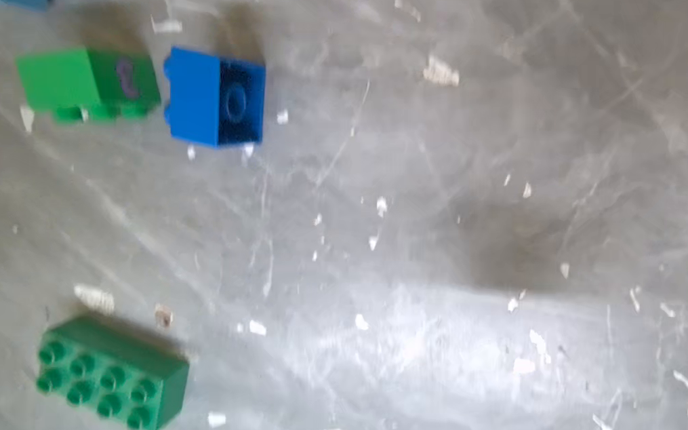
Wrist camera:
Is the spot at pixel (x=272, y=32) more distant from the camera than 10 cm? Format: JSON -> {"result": true}
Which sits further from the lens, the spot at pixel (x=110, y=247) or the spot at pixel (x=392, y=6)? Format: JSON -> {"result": "spot at pixel (x=110, y=247)"}
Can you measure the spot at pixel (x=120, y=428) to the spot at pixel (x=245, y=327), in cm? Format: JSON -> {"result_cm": 10}
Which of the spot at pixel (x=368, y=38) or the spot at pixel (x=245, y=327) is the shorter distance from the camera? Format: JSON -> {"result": "spot at pixel (x=368, y=38)"}
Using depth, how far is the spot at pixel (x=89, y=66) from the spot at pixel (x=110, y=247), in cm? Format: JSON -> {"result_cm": 9}
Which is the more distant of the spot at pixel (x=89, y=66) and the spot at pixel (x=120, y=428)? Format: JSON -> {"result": "spot at pixel (x=120, y=428)"}
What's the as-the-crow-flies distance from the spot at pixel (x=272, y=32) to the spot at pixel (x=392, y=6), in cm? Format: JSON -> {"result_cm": 5}
